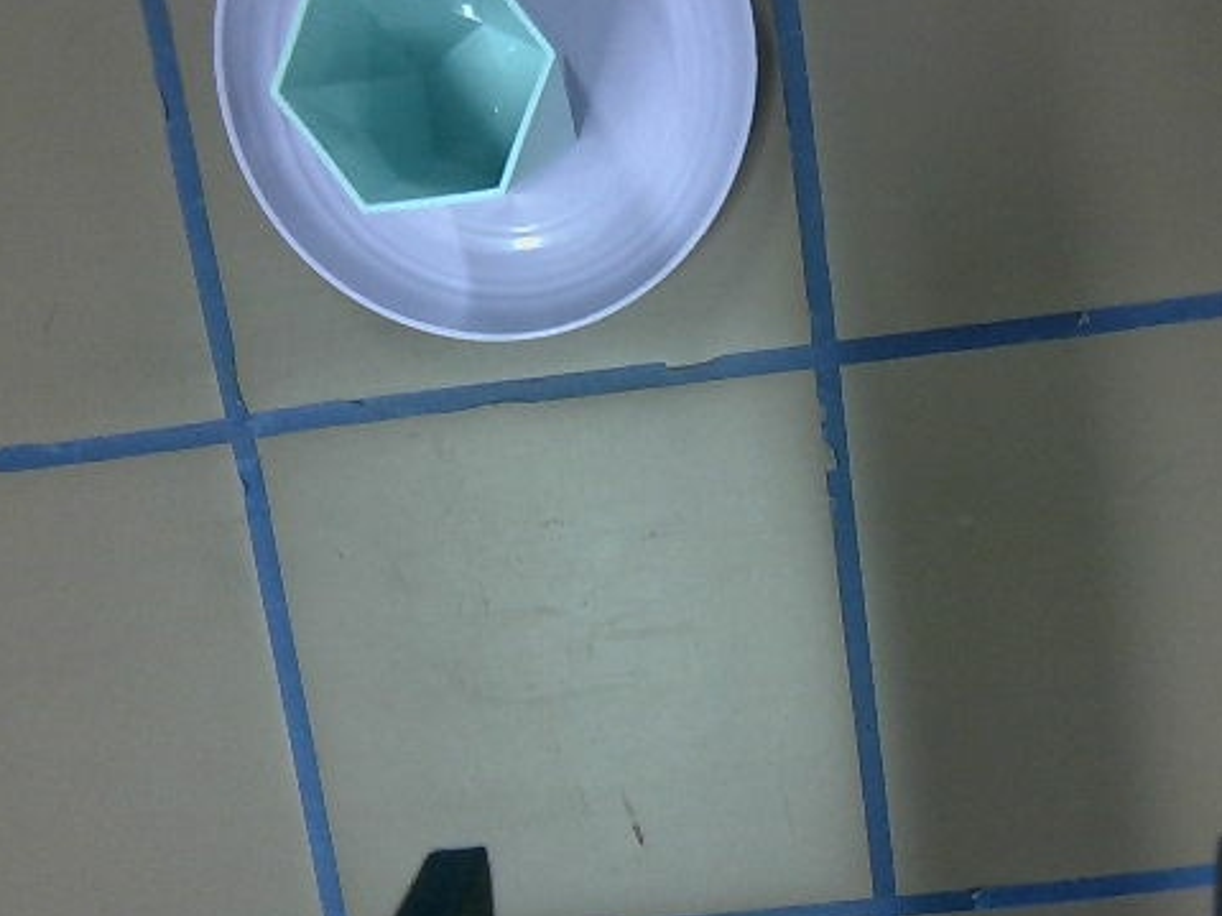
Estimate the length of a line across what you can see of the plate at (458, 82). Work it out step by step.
Physical size ≈ 20.1 cm
Endpoints: (218, 82), (753, 82)
Apparent size = 753 - 218 = 535 px
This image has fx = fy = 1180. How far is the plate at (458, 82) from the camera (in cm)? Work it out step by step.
Depth = focal length * physical size / apparent size = 1180 * 20.1 / 535 = 44.3 cm
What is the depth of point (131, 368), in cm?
48.7
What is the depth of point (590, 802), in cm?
51.3
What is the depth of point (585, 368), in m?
0.481
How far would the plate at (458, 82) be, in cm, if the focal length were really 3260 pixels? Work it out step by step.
Depth = focal length * physical size / apparent size = 3260 * 20.1 / 535 = 122.5 cm
